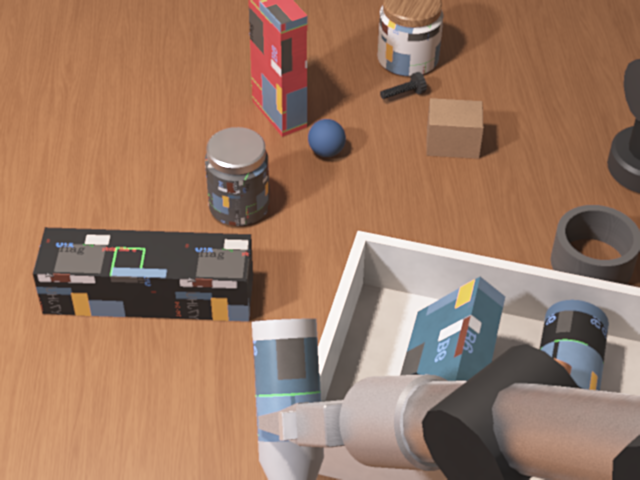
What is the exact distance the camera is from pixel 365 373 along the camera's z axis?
126.4 cm

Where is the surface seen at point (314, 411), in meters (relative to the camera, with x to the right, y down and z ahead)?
(-0.004, 0.125, 0.877)

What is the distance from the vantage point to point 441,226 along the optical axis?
4.639 ft

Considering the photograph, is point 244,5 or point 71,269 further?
point 244,5

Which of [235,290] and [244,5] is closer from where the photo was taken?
[235,290]

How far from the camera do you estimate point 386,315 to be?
1.317m

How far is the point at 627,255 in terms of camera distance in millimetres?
1321

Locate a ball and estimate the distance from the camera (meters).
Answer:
(326, 138), 1.458 meters

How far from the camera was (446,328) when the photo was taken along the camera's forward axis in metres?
1.215

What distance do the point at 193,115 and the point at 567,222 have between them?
19.64 inches

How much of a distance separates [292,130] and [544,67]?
363 mm

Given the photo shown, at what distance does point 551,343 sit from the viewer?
48.08 inches

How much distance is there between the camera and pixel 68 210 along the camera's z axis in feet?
4.675

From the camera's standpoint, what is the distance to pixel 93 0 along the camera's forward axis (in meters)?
1.707

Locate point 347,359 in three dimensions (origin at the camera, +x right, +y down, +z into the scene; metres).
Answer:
(0.029, 0.127, 1.276)

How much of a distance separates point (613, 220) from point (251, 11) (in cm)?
49.4

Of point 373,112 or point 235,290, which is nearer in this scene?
point 235,290

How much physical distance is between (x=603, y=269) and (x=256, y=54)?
0.499 m
